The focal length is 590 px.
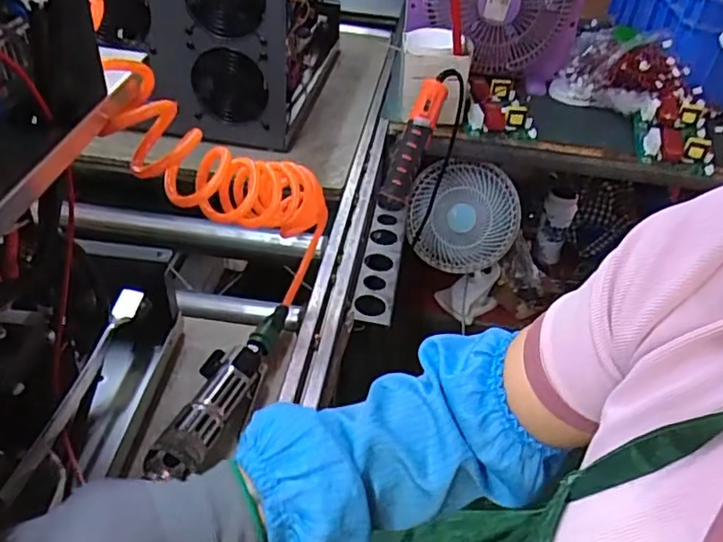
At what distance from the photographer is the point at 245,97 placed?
0.882 metres

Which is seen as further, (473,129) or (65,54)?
(473,129)

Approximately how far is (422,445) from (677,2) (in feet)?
3.446

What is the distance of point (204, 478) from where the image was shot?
1.163ft

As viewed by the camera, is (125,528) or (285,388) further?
(285,388)

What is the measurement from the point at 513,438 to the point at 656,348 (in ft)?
0.447

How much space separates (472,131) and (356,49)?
45.2cm

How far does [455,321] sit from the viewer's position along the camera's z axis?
1.225 m

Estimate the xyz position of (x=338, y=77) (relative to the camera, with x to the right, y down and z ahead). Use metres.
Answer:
(-0.043, -0.367, 1.157)

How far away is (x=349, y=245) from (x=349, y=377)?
0.474 meters

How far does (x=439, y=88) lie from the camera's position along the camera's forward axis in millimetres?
851

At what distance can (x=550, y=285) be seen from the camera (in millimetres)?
1228

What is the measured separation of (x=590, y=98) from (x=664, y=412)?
0.942 m

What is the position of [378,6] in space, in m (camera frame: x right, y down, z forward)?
(0.044, -0.641, 1.487)

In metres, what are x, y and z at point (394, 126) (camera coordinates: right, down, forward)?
(0.055, -0.234, 0.980)

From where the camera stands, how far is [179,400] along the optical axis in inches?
22.24

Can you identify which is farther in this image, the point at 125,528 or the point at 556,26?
the point at 556,26

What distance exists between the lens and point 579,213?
1357mm

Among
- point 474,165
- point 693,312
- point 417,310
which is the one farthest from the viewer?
point 417,310

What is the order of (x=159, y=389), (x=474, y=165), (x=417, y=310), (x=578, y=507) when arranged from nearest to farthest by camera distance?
1. (x=578, y=507)
2. (x=159, y=389)
3. (x=474, y=165)
4. (x=417, y=310)

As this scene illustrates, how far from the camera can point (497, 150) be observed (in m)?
0.988

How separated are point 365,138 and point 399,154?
0.143 metres

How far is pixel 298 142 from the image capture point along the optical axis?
37.70 inches
